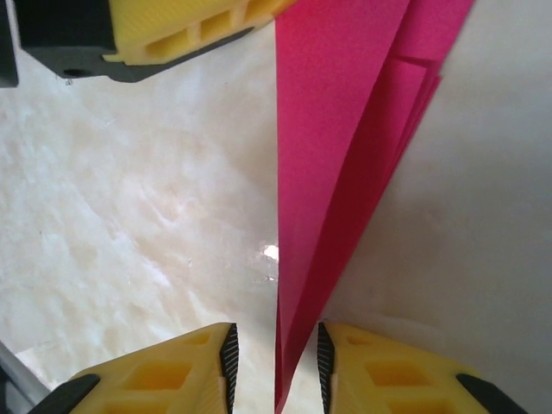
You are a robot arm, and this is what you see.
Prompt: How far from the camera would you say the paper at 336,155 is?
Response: about 3.4 inches

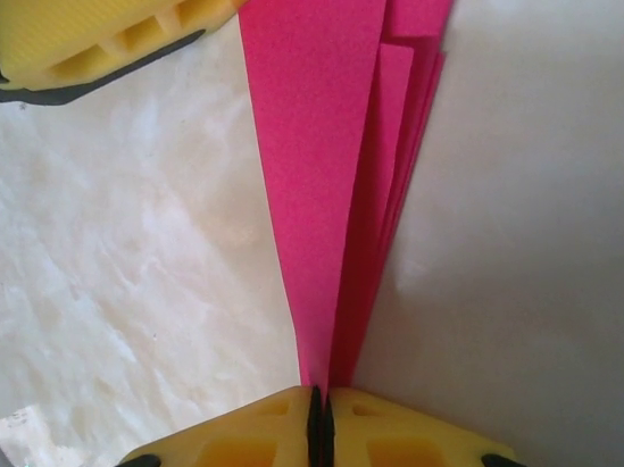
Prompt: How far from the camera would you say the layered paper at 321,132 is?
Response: about 3.3 inches

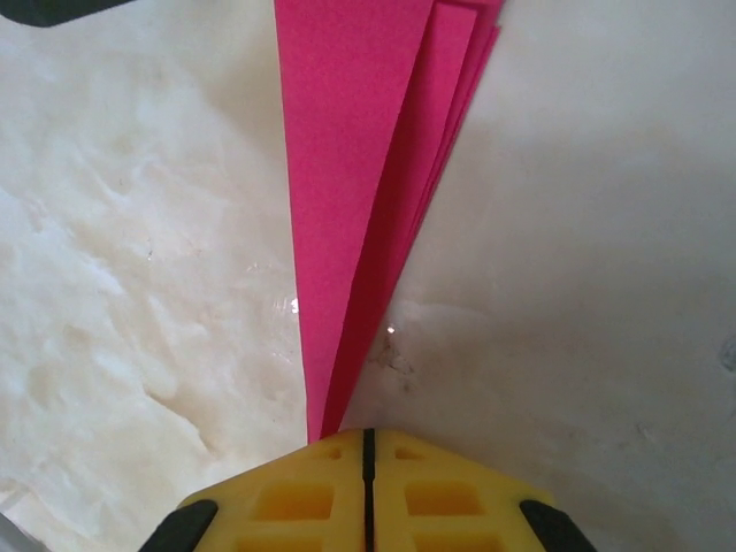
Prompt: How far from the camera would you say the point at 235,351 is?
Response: about 4.1 inches

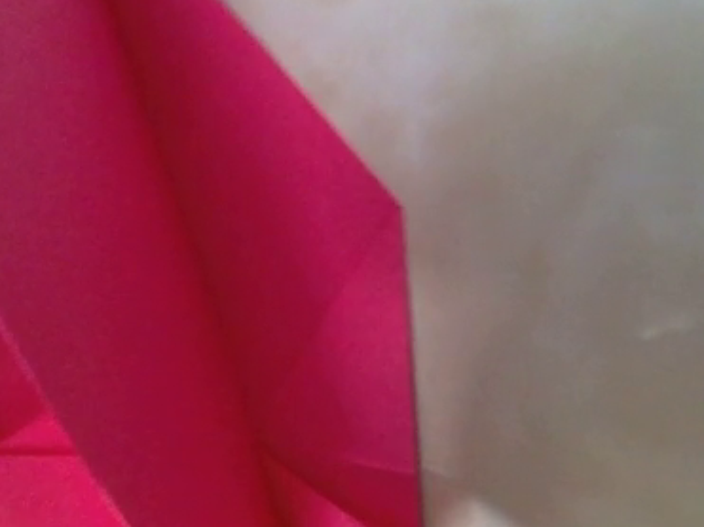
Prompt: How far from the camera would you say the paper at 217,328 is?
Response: about 5.1 inches

